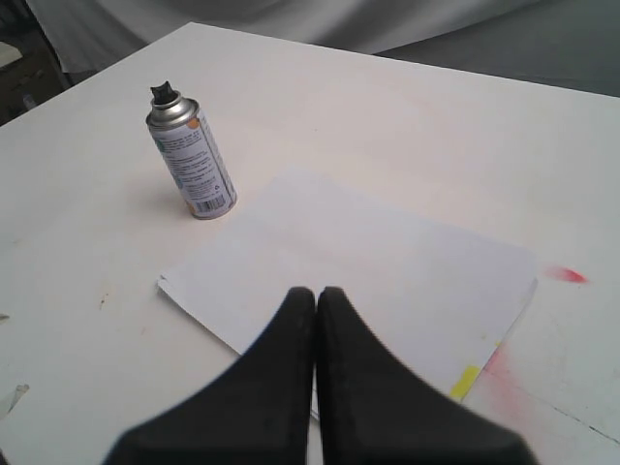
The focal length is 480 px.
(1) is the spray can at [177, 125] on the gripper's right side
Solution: No
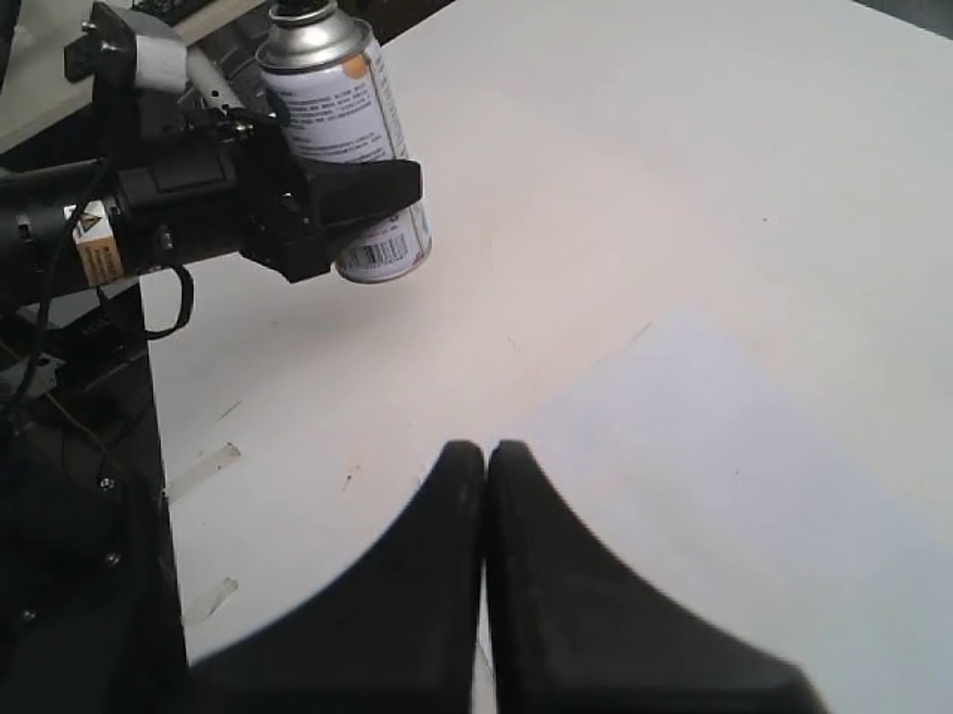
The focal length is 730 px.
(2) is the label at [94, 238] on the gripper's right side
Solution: No
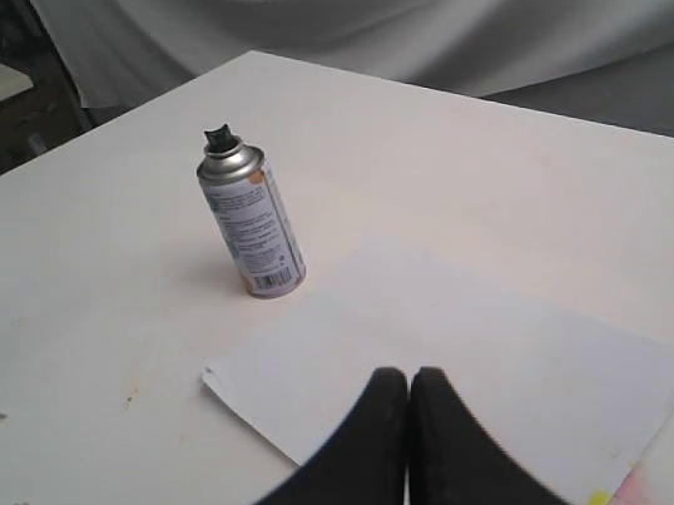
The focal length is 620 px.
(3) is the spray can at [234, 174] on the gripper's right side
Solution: No
